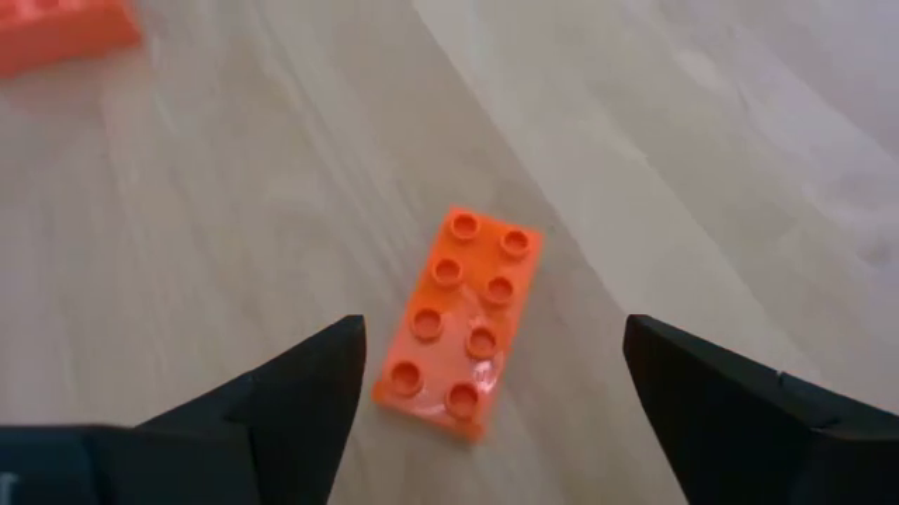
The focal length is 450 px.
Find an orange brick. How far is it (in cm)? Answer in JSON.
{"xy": [458, 323], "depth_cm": 13.3}
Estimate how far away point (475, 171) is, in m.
0.174
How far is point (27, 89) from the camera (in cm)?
18.9
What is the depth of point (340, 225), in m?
0.163
